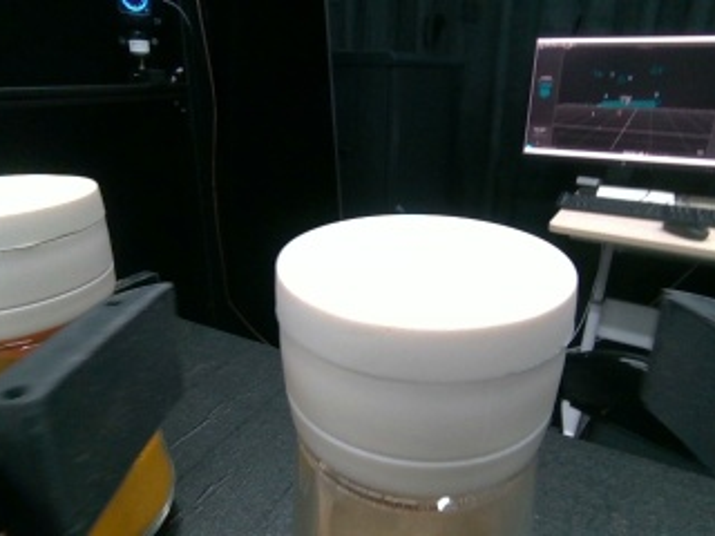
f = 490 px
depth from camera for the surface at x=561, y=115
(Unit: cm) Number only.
170.3
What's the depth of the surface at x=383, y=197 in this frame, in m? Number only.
1.653
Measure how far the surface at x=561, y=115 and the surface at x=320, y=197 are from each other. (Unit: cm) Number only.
98.8
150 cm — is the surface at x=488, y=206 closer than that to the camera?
no
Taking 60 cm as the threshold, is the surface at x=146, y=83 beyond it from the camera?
yes
